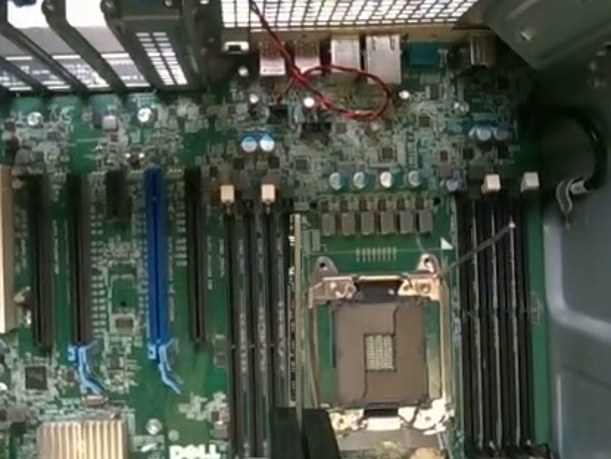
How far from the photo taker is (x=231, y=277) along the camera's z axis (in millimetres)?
306

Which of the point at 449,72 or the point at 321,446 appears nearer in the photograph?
the point at 321,446

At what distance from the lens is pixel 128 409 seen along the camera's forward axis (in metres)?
0.30

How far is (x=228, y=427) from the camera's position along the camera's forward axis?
30.7 cm

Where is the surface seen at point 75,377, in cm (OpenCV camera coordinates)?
(-12.1, 7.8, 29.8)

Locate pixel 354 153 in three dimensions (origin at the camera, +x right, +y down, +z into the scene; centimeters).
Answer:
(2.6, -4.1, 31.3)

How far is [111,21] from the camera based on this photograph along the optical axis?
0.645 ft

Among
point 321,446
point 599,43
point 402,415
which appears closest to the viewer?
point 321,446

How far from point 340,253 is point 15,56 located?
0.602 feet

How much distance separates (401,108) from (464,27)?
0.168 feet

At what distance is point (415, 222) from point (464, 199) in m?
0.03

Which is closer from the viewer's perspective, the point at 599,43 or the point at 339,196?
the point at 599,43

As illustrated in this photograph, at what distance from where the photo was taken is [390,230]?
31.0cm

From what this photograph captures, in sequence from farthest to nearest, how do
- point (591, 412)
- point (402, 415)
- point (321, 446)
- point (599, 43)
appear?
point (402, 415)
point (591, 412)
point (599, 43)
point (321, 446)

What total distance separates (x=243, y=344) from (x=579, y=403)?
0.557 ft

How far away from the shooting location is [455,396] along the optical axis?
321mm

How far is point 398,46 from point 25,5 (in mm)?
171

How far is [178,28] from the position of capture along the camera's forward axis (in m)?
0.21

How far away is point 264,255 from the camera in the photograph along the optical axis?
307 mm

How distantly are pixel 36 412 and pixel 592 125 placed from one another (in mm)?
309

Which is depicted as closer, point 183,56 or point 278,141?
point 183,56

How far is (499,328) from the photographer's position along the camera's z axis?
0.32 m

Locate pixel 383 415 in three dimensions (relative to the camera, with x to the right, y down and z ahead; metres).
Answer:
(0.040, 0.098, 0.312)
